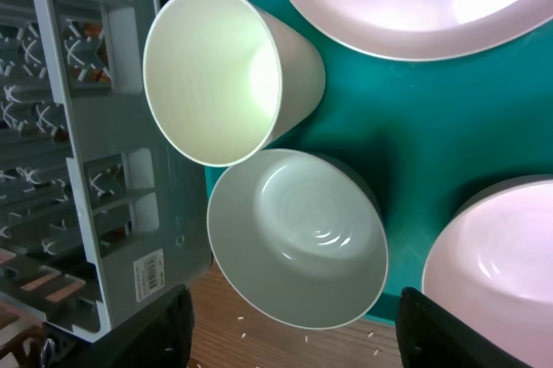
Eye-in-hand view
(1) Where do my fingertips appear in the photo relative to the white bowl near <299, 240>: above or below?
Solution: In the photo, the fingertips are below the white bowl near <299, 240>.
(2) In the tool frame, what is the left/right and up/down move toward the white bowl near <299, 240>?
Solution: It's 0.4 centimeters right and 7.3 centimeters down in the gripper's frame.
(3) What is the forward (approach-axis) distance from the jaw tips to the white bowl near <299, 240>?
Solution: Around 13.8 centimeters forward.
